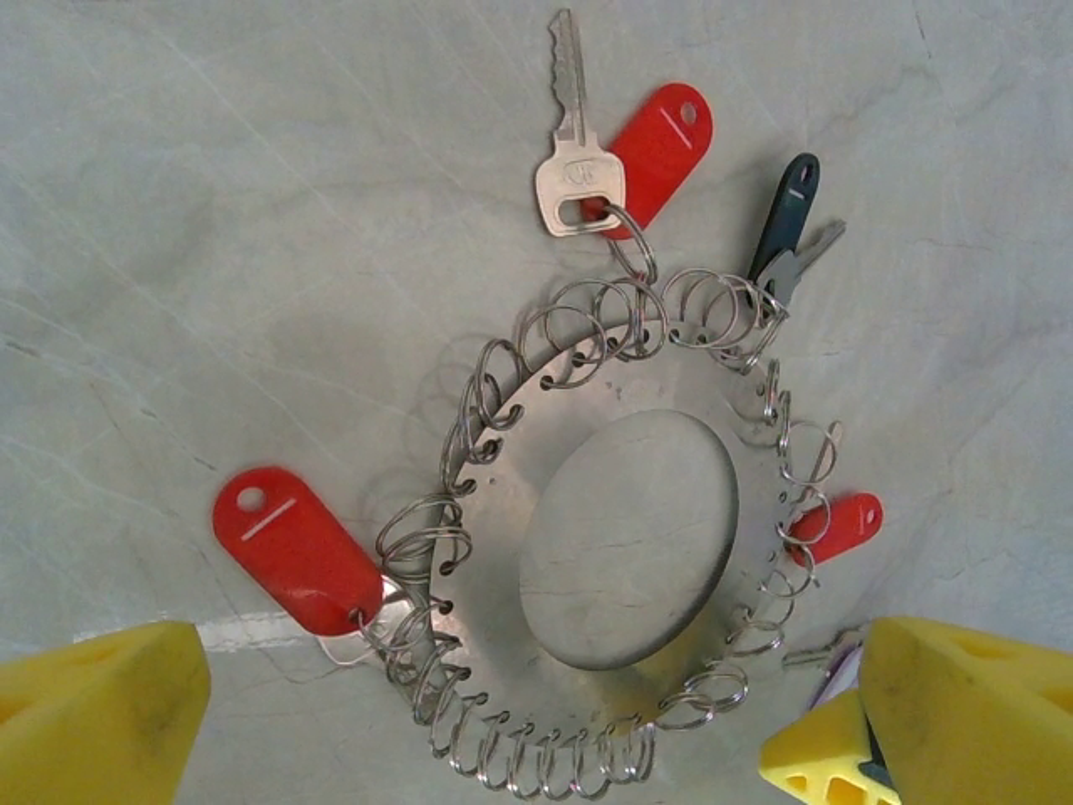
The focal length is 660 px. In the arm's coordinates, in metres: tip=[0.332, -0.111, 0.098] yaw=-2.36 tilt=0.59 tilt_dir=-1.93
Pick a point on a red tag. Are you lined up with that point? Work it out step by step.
Red tag: pixel (277, 529)
Where the gripper would land: (357, 490)
Offset right in the picture ≈ -0.020 m
Offset up in the picture ≈ -0.004 m
Picture right, in the arm's axes = (cos(yaw), sin(yaw)) = (cos(-2.36), sin(-2.36)) = (-0.710, -0.704)
Picture up, in the arm's axes = (-sin(yaw), cos(yaw)) = (0.704, -0.710)
Move = offset right × picture right + offset up × picture up = -0.020 × (-0.710, -0.704) + (-0.004) × (0.704, -0.710) = (0.011, 0.017) m
Target = tip + move = (0.332, -0.111) + (0.011, 0.017) = (0.343, -0.094) m
Distance to move = √(0.011² + 0.017²) = 0.02025 m
Lined up (within 0.02 m)? 0.02025 ≥ 0.02, so no
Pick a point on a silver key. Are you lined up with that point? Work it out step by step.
Silver key: pixel (579, 171)
Where the gripper would land: (357, 490)
Offset right in the picture ≈ 0.062 m
Offset up in the picture ≈ 0.077 m
Picture right, in the arm's axes = (cos(yaw), sin(yaw)) = (cos(-2.36), sin(-2.36)) = (-0.710, -0.704)
Picture up, in the arm's axes = (-sin(yaw), cos(yaw)) = (0.704, -0.710)
Move = offset right × picture right + offset up × picture up = 0.062 × (-0.710, -0.704) + 0.077 × (0.704, -0.710) = (0.010, -0.098) m
Target = tip + move = (0.332, -0.111) + (0.010, -0.098) = (0.342, -0.209) m
Distance to move = √(0.010² + (-0.098)²) = 0.099 m
Lined up (within 0.02 m)? 0.099 ≥ 0.02, so no
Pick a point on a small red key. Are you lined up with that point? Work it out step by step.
Small red key: pixel (855, 512)
Where the gripper would land: (357, 490)
Offset right in the picture ≈ 0.195 m
Offset up in the picture ≈ -0.045 m
Picture right, in the arm's axes = (cos(yaw), sin(yaw)) = (cos(-2.36), sin(-2.36)) = (-0.710, -0.704)
Picture up, in the arm's axes = (-sin(yaw), cos(yaw)) = (0.704, -0.710)
Move = offset right × picture right + offset up × picture up = 0.195 × (-0.710, -0.704) + (-0.045) × (0.704, -0.710) = (-0.170, -0.105) m
Target = tip + move = (0.332, -0.111) + (-0.170, -0.105) = (0.162, -0.216) m
Distance to move = √((-0.170)² + (-0.105)²) = 0.200 m
Lined up (within 0.02 m)? 0.200 ≥ 0.02, so no
